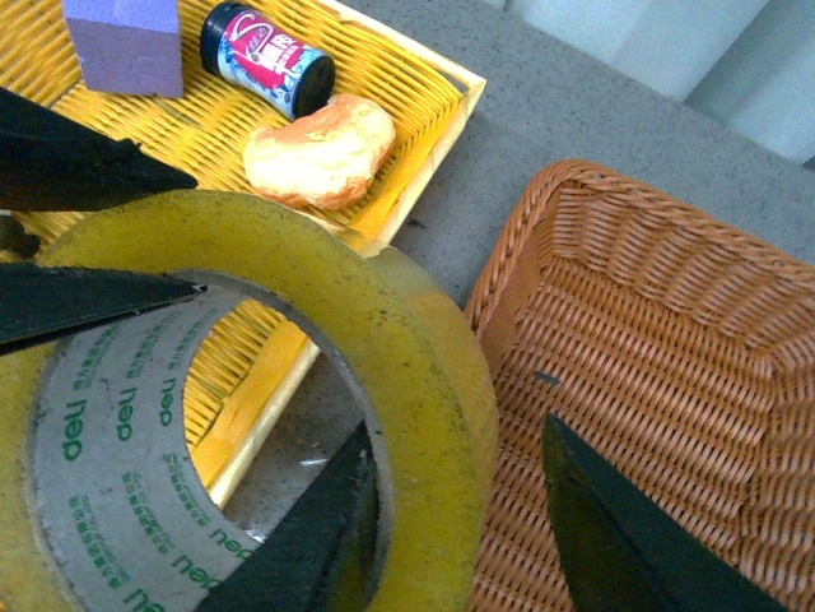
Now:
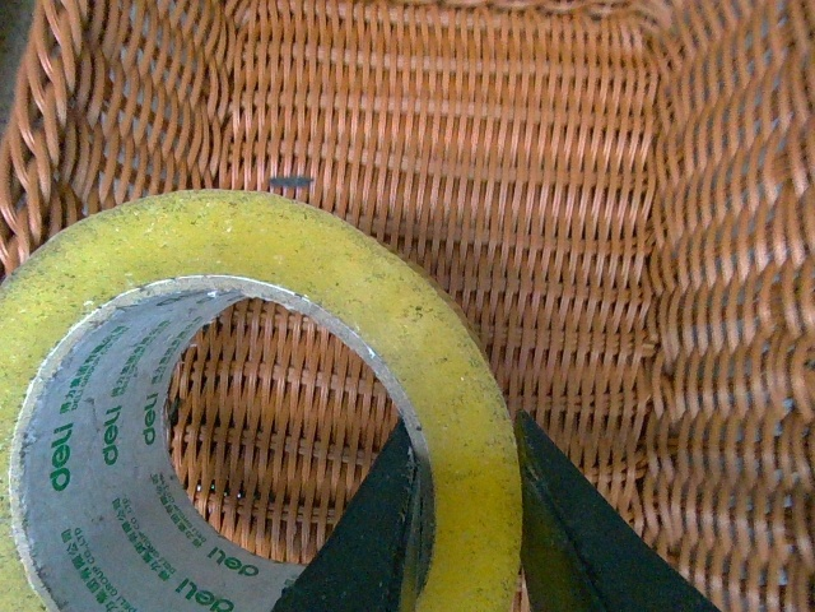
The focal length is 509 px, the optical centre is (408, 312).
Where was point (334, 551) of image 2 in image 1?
on the gripper
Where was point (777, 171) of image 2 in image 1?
out of view
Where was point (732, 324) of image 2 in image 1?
[793, 574]
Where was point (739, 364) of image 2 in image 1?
[792, 600]
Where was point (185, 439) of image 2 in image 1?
hidden
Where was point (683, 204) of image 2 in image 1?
[775, 485]
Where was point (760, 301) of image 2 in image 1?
out of view
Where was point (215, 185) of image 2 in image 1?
[502, 361]
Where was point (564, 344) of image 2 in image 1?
hidden
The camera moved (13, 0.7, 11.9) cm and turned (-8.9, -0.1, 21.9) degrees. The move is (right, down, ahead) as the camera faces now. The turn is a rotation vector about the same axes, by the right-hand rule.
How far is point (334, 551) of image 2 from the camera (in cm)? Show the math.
In image 1: it moves with the camera, so can't triangulate
Depth by eye ≈ 6.4 cm
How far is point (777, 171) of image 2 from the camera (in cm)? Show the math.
In image 1: out of view, so can't triangulate
Depth by eye ≈ 15.4 cm
